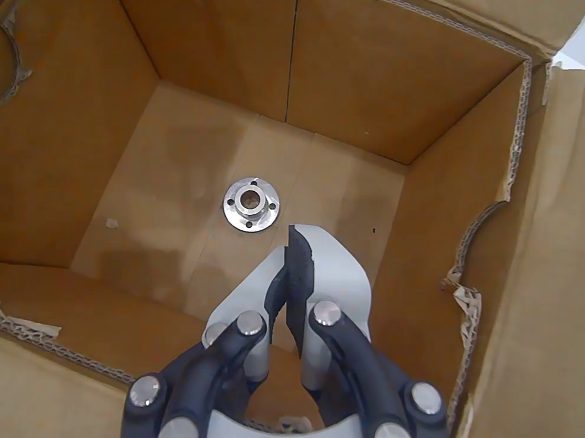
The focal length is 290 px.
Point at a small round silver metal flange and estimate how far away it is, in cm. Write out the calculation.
Pixel: (250, 205)
Edge pixels: (223, 212), (279, 198)
Apparent size = √((279 - 223)² + (212 - 198)²) = 58 px
Actual size ≈ 5.6 cm
Depth = focal length × actual size / apparent size = 290 × 5.6 / 58 = 28.0 cm
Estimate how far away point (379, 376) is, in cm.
7.0
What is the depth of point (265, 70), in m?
0.236
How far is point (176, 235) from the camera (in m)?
0.283
